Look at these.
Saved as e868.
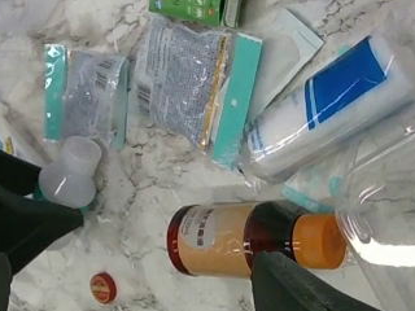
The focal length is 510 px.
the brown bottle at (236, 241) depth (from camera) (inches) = 11
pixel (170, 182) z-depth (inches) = 14
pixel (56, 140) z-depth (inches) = 17
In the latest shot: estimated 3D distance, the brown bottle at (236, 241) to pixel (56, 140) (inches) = 9
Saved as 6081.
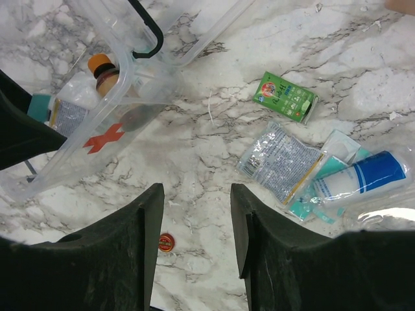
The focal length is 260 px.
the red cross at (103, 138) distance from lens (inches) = 12
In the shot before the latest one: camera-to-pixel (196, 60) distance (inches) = 12
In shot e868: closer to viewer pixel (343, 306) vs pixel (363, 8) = pixel (343, 306)
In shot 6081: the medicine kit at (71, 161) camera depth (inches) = 11
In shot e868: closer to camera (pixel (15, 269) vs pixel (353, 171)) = pixel (353, 171)
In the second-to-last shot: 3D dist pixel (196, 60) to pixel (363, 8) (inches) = 4
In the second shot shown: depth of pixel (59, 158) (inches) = 10
